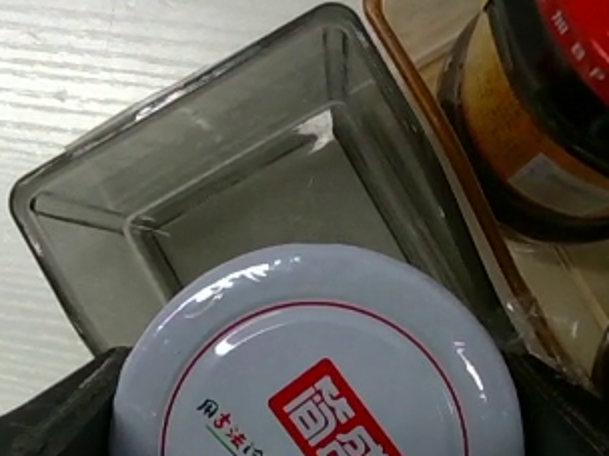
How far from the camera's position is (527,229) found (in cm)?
19.0

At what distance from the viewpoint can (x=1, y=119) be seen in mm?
228

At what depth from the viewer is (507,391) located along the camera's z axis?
11.6 centimetres

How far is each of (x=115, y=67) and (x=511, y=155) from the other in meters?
0.125

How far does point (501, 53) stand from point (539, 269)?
112 mm

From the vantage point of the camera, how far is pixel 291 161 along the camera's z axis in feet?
0.722

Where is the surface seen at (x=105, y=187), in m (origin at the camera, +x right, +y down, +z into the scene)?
(-0.044, -0.009, 0.177)

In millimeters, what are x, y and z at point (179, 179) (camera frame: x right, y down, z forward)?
(-31, -12, 200)

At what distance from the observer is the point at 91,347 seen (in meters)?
0.160

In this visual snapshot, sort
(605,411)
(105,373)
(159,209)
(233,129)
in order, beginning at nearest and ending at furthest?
1. (605,411)
2. (105,373)
3. (233,129)
4. (159,209)

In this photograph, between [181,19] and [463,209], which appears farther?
[181,19]

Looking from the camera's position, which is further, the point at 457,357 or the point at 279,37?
the point at 279,37

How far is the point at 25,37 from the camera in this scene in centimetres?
22.9

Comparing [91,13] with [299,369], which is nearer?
[299,369]

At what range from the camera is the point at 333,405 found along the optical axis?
0.380 ft

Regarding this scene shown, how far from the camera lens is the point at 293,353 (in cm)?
11.7

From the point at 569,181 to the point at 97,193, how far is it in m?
0.100

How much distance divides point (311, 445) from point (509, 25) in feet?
0.215

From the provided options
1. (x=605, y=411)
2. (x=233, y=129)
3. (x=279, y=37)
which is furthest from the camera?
(x=233, y=129)

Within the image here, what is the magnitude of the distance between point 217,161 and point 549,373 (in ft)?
0.357

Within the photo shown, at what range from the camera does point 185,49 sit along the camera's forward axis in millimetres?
226

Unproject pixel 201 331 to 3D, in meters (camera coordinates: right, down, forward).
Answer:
(-0.015, 0.016, 0.119)

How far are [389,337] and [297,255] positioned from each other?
19 millimetres
